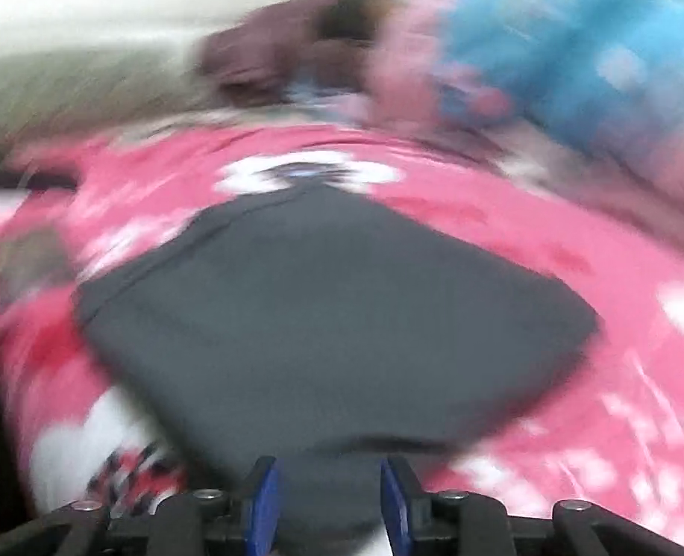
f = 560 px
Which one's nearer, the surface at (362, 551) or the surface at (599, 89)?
The surface at (362, 551)
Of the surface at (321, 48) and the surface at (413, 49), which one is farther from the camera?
The surface at (321, 48)
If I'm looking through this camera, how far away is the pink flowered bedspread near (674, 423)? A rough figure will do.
~10 inches
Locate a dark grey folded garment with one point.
(331, 317)
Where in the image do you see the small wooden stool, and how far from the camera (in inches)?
The camera can't see the small wooden stool from here.
